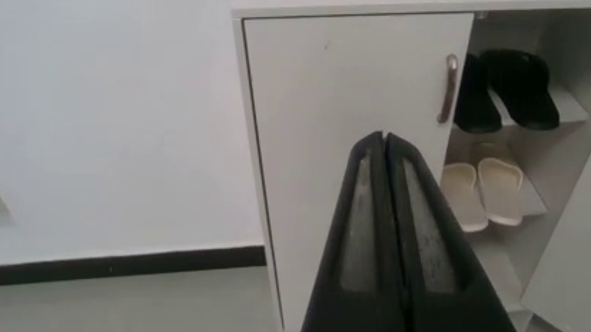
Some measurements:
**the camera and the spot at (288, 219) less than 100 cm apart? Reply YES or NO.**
YES

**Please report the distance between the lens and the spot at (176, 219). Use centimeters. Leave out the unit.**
106.0

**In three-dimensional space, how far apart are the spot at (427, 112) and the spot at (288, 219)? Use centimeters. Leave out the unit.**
23.9

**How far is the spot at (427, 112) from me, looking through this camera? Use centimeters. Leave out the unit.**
55.4

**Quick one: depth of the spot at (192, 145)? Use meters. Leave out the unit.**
0.928

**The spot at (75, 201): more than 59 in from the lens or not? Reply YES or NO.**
NO

